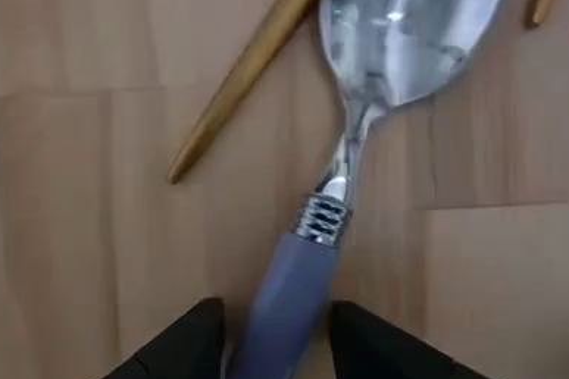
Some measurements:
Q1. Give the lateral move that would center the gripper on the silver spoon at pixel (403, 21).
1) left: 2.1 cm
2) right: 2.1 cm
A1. 2

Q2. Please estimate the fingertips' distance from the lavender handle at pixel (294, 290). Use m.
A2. 0.016 m.

